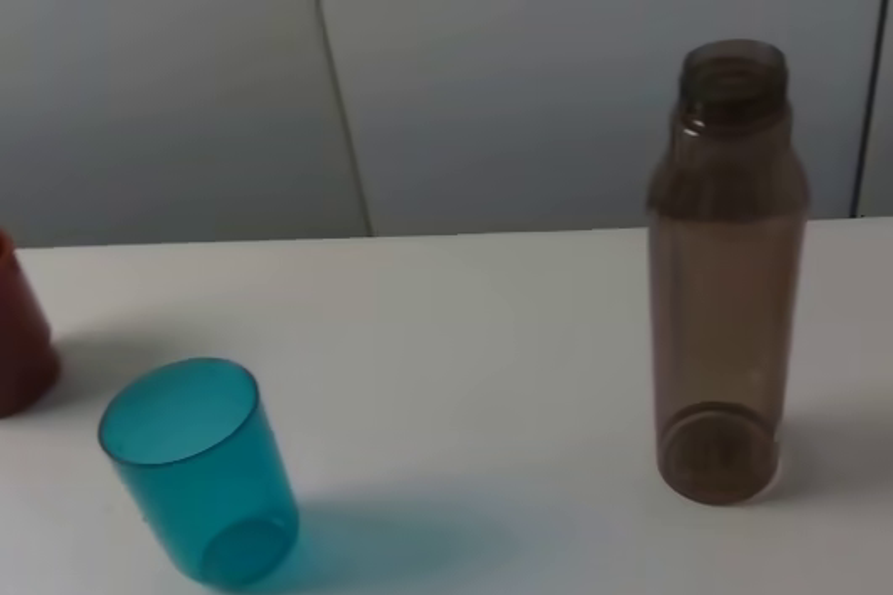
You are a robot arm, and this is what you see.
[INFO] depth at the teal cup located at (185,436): 49.5cm.
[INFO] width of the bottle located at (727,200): 6.1cm.
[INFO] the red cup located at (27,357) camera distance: 60.3cm.
